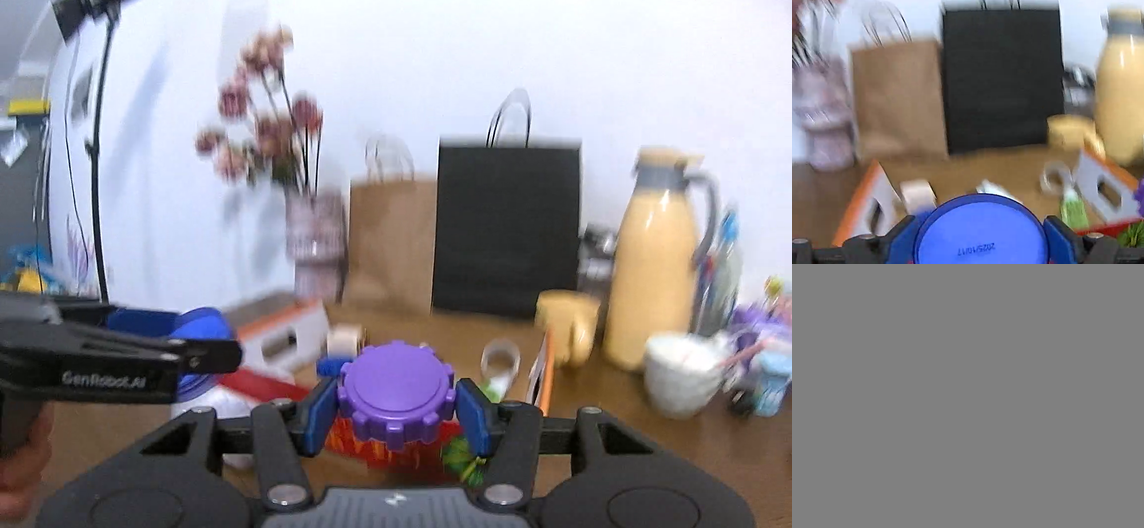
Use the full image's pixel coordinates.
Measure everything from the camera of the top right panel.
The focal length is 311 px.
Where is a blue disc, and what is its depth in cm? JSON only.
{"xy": [980, 250], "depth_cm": 14.1}
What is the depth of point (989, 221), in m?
0.149
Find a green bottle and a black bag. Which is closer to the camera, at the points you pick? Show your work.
Green bottle: at (1072, 210), depth ≈ 38.2 cm
Black bag: at (1003, 76), depth ≈ 63.1 cm
Compare the depths: 38.2 < 63.1
Closer: green bottle
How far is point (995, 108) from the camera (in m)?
0.646
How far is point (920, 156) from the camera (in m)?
0.667
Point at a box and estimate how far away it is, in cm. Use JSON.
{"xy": [868, 196], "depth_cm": 35.9}
